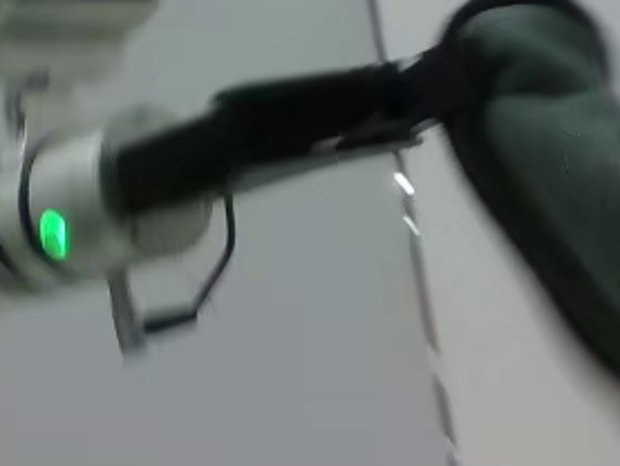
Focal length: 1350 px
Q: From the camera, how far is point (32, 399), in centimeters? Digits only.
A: 88.5
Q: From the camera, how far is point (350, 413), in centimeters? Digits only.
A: 96.4
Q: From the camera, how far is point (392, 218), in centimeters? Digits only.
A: 100.3
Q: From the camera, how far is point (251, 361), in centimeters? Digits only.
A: 94.4
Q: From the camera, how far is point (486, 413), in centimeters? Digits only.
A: 95.5
